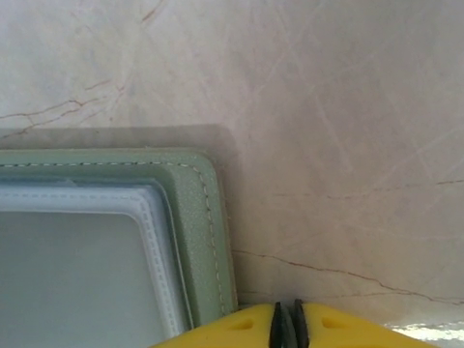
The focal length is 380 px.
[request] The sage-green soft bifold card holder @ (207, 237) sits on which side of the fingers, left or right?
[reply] left
